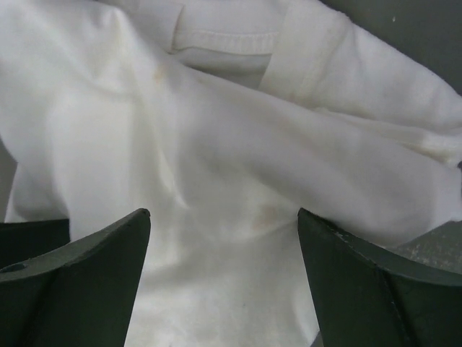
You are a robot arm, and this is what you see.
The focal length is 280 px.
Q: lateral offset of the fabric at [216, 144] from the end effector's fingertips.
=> 3 mm left
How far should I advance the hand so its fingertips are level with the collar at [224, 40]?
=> ~66 mm
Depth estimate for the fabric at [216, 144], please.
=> ~138 mm
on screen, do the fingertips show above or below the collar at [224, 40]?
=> below
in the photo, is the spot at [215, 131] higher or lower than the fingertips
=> higher
